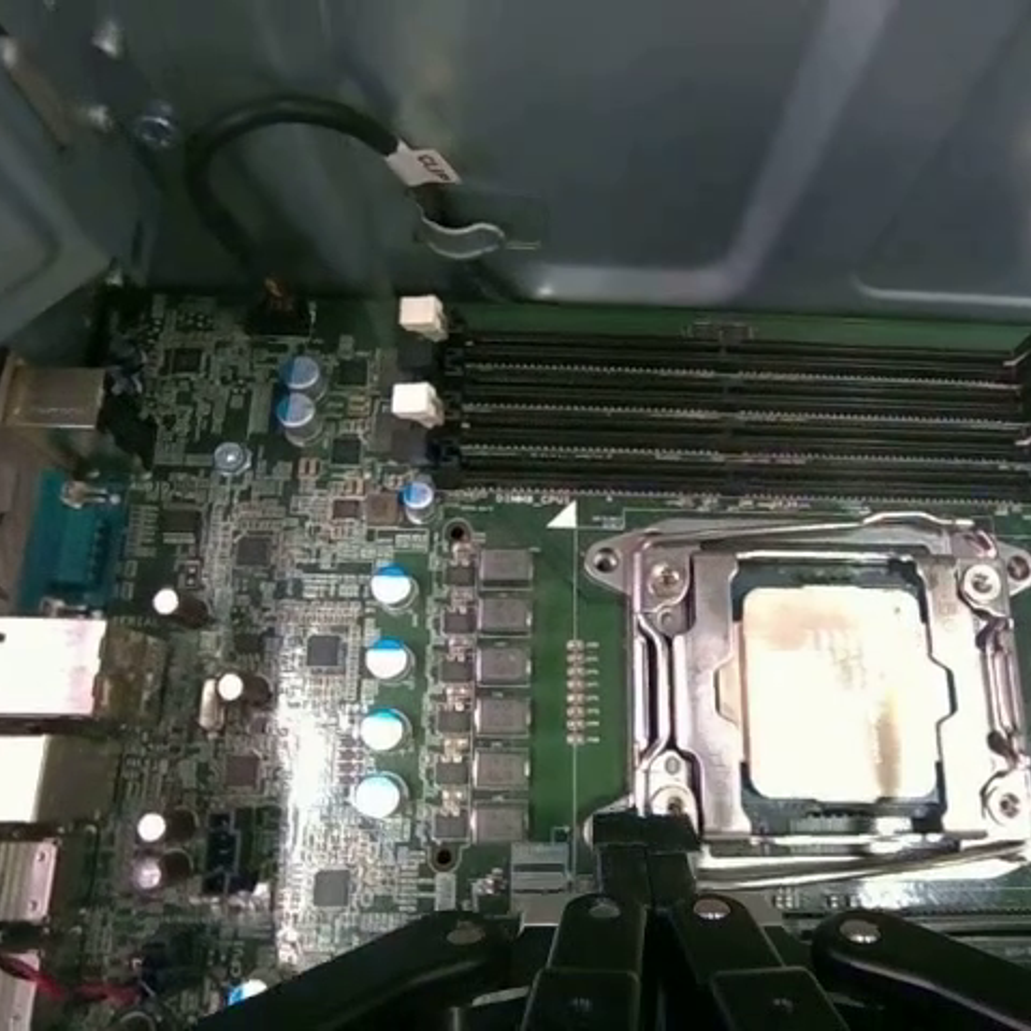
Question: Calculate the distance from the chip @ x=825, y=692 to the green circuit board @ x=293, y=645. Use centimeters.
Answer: 11 centimeters.

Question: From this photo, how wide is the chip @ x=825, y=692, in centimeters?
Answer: 4 centimeters.

